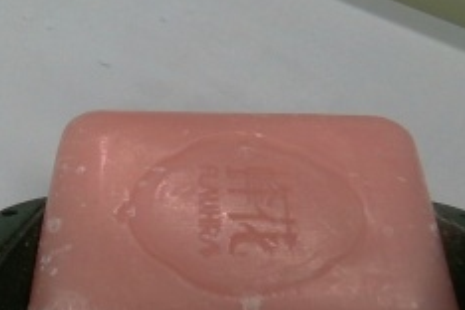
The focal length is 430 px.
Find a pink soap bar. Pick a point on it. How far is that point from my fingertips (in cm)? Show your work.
Where the fingertips would meet: pixel (228, 231), depth ≈ 11.2 cm
Pink soap bar: pixel (239, 257), depth ≈ 7.3 cm
Forward = object depth − fingertip depth = 7.3 − 11.2 = -3.9 cm
Right of the fingertips ≈ -0.1 cm
Down from the fingertips ≈ 0.2 cm
Straight-line distance = √(forward² + right² + down²) = √((-3.9)² + (-0.1)² + 0.2²) = 3.9 cm
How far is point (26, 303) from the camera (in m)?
0.076
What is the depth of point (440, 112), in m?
0.129
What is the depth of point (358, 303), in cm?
7.0
